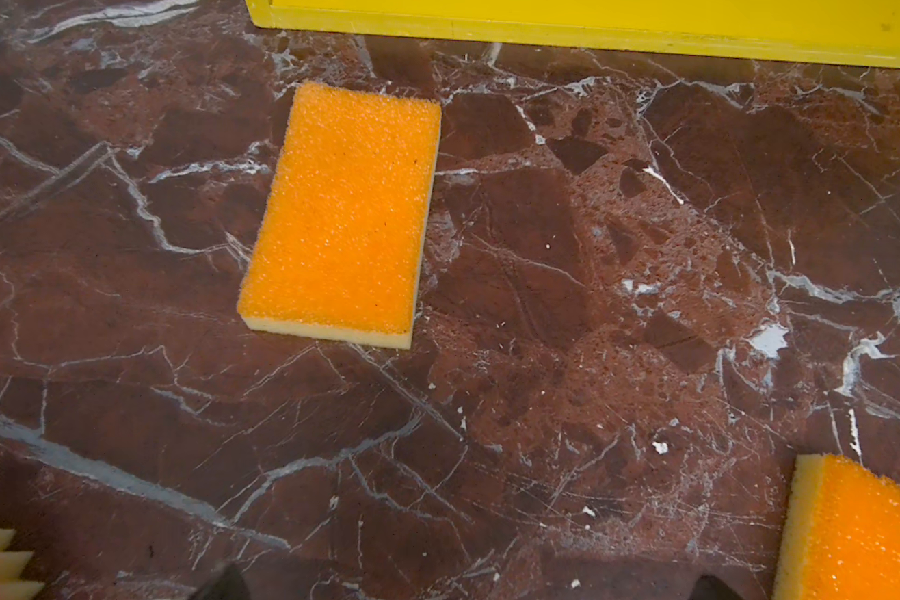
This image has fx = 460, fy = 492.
### Work out how far the orange rectangular sponge near [330, 282] is from the camera's viewpoint.
~0.189 metres.

### How wide do my fingers need to spread to hold the orange rectangular sponge near [330, 282]?
~0.068 metres.

### how long is the orange rectangular sponge near [330, 282] actually, not in the image
~0.115 metres.

